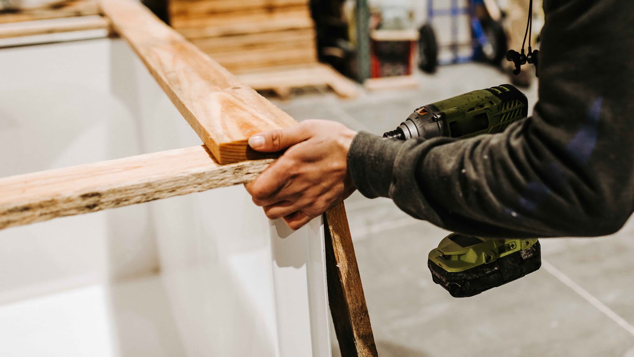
The camera is separated from the green power drill by 966 millimeters.
